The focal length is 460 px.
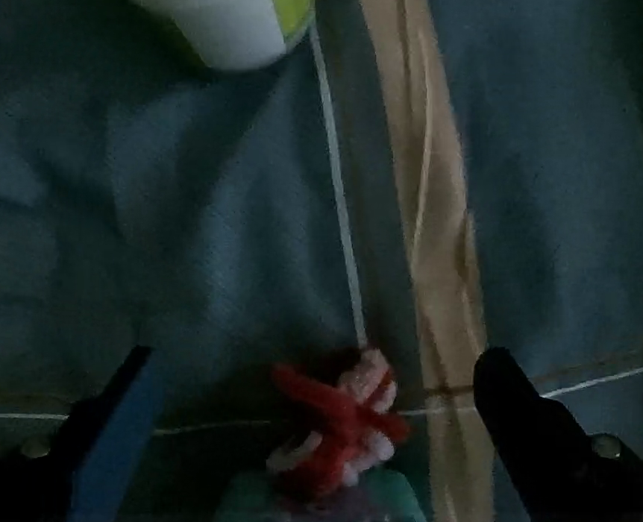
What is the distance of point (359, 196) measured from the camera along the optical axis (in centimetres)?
15.6

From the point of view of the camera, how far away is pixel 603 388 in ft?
0.519

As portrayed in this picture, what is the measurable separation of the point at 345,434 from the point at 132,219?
10.3cm

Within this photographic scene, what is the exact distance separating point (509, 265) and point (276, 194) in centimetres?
8.7

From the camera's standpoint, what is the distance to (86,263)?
6.00 inches

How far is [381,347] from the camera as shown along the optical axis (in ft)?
0.521

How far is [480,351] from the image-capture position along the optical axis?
159 millimetres

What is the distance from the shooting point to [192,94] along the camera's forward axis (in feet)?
0.495

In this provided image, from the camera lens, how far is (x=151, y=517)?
0.515 ft

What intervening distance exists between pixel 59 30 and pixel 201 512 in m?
0.201

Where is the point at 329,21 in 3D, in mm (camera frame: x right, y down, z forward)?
(3, -87, 151)

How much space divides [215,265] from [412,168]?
2.99 inches

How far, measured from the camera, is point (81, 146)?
0.150m

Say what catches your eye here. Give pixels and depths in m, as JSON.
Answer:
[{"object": "red-white yarn knot", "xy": [339, 416], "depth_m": 0.143}]

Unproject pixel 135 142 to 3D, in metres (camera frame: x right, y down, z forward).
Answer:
(-0.067, -0.042, 0.151)
